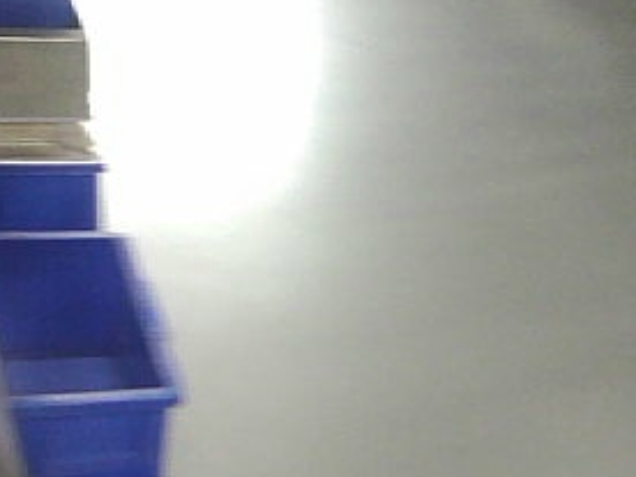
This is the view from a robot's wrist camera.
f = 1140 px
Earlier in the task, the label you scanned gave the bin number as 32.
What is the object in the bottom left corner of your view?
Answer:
It is a blue plastic bin with an open top.
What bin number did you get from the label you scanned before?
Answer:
Bin number 32
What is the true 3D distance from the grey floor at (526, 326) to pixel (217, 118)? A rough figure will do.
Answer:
1.0 meters
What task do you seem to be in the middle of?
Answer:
Unclear, perhaps handling storage bins
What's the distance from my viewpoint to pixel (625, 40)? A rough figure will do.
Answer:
3.0 meters
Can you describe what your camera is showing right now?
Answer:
Blue plastic bins and some pale, box-like items run along the left side, next to a plain grey surface with a very bright patch of glare.
